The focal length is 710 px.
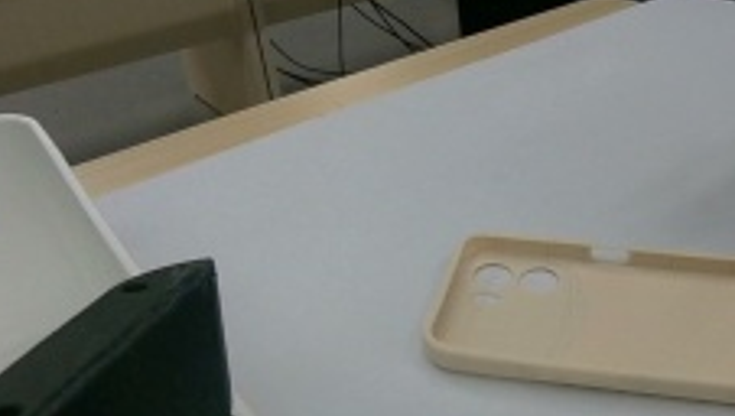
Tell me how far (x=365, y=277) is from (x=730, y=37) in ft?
1.31

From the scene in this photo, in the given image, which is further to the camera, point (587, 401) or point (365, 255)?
point (365, 255)

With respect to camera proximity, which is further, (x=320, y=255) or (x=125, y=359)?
(x=320, y=255)

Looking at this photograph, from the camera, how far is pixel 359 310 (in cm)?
30.5

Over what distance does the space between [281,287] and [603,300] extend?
0.14 meters

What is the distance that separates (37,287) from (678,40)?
0.48 m

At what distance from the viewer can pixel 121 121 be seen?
2260 mm

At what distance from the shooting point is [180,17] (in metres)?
1.71

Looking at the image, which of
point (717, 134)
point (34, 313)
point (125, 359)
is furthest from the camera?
point (717, 134)

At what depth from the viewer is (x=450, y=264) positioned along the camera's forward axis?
31.5cm

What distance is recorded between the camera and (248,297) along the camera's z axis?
32.3 cm

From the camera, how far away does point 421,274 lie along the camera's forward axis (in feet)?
1.05

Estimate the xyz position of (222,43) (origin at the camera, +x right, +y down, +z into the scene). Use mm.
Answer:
(-341, -398, 1825)

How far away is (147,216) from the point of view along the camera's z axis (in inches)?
15.64

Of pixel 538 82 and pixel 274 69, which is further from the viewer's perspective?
pixel 274 69

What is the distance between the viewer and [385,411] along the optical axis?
253 millimetres

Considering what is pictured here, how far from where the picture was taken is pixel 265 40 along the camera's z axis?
1.82 meters

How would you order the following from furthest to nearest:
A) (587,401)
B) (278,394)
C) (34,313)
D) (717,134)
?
(717,134) > (34,313) > (278,394) > (587,401)

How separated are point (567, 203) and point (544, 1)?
1266 millimetres

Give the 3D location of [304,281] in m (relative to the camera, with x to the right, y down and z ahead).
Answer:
(-0.027, 0.033, 0.328)

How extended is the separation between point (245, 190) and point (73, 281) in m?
0.12

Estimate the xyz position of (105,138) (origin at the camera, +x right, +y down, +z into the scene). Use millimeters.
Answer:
(-727, -195, 2169)

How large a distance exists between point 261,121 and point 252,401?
0.31 m
